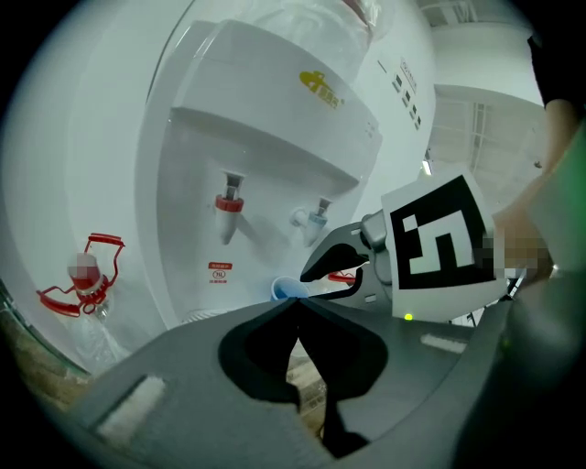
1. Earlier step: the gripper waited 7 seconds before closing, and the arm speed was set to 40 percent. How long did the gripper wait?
7 seconds
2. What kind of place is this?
It looks like an indoor room with white walls and a high white ceiling.
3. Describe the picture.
A gripper with black fingertips is in front of a white water dispenser with a red tap and a blue tap, with a blue cup below and a black-and-white marker at the right.
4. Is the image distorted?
Yes, it has a strong fisheye distortion with dark corners.
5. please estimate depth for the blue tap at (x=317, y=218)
The blue tap at (x=317, y=218) appears at a camera distance of 0.166 m.
